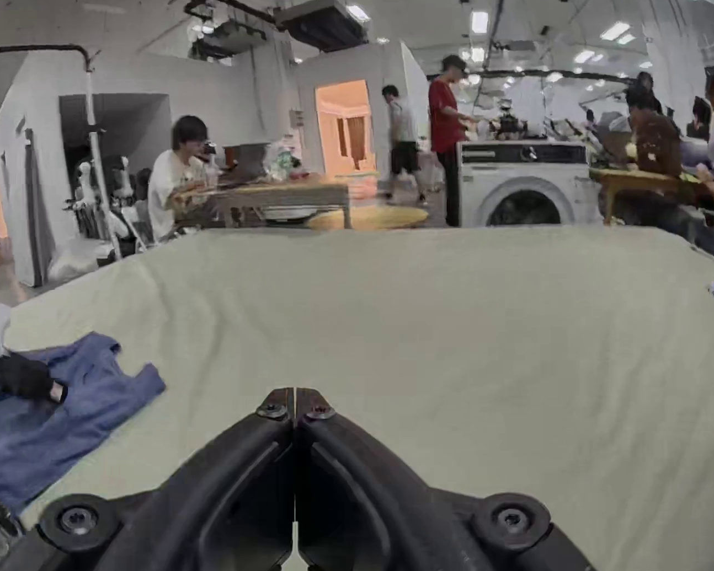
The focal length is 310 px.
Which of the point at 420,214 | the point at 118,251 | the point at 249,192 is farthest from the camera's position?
the point at 420,214

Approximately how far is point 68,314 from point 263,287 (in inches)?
19.26

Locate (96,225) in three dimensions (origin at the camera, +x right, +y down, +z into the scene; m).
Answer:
(-2.786, -0.604, 2.524)

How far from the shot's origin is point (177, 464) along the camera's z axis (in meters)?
0.239

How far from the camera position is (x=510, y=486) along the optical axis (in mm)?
216

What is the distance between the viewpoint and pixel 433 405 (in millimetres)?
320

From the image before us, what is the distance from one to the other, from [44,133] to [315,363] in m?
4.334

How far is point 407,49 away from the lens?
17.162 feet

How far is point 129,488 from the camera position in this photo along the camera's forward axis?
20.2 centimetres

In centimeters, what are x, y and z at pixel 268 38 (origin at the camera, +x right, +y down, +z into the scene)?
(-152.0, -488.6, 473.1)

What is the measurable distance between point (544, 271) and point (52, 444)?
0.875 metres

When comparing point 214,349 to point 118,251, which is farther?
point 118,251

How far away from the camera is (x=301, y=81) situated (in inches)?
219.84

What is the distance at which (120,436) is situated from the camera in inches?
10.10

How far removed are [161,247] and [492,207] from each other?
136.8 cm

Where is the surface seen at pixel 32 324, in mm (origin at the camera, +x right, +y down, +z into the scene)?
(-752, 122, 461)

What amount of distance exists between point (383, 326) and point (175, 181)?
61.84 inches

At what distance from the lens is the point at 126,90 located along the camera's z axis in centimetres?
302.3

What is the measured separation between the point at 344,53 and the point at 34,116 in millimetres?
5605

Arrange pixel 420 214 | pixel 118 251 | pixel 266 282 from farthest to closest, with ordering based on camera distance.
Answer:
pixel 420 214
pixel 118 251
pixel 266 282

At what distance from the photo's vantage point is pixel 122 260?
0.907 meters

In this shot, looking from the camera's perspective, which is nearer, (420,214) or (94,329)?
(94,329)

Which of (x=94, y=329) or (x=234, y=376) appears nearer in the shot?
(x=234, y=376)
